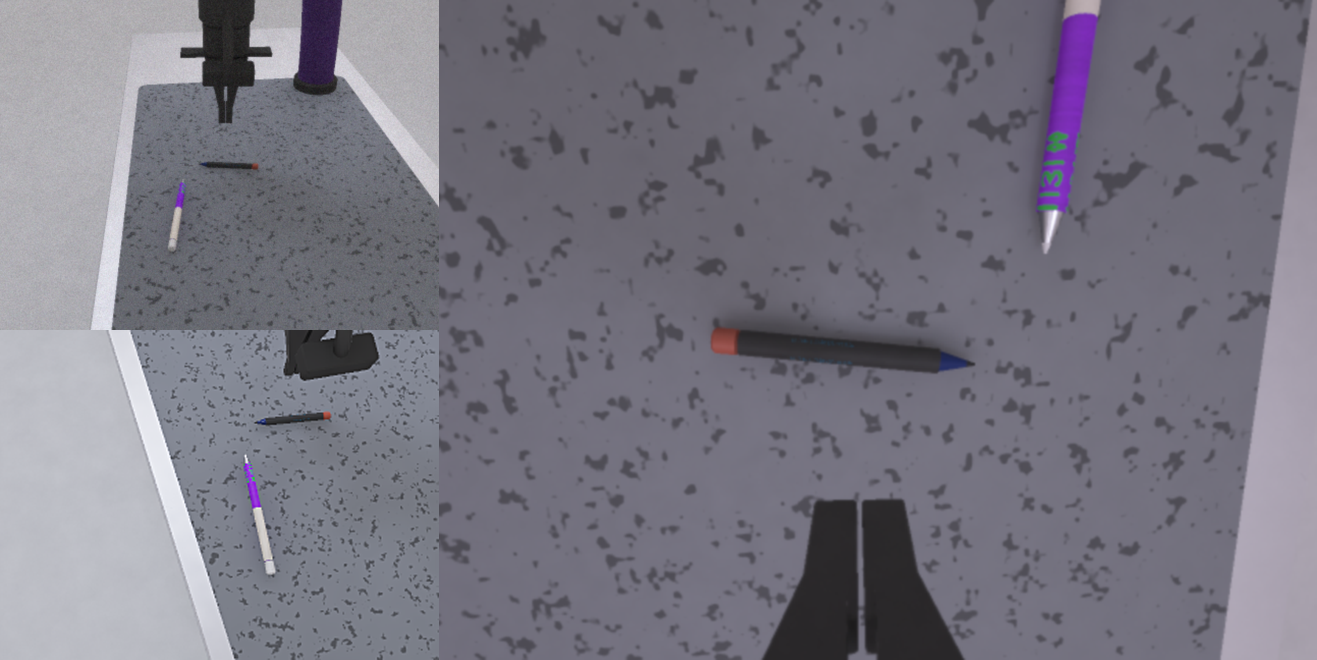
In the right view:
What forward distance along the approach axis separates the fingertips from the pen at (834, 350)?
6.0 cm.
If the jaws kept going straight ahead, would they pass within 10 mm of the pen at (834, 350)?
No.
